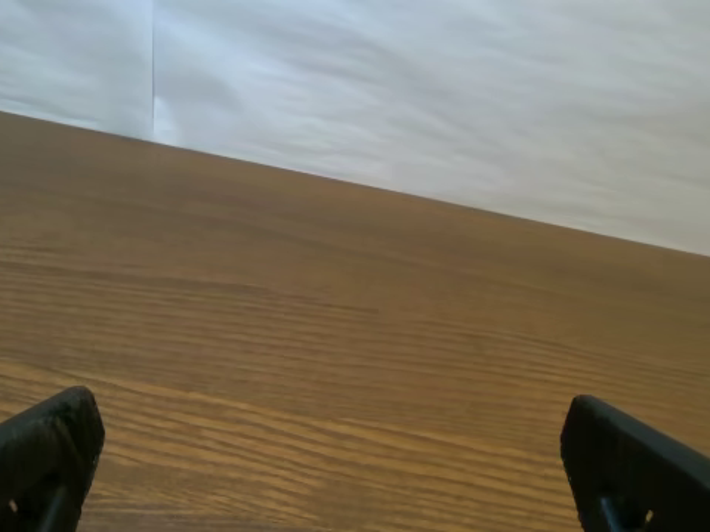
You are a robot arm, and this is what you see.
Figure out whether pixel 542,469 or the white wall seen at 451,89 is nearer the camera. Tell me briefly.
pixel 542,469
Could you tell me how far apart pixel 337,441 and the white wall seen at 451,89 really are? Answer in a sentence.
They're about 43.2 cm apart.
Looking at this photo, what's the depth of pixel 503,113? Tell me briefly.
Approximately 58.2 cm.
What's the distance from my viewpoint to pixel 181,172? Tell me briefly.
Somewhere near 55.2 cm.
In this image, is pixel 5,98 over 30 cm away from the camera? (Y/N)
Y
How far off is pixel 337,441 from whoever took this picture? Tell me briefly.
Depth: 29.4 cm.
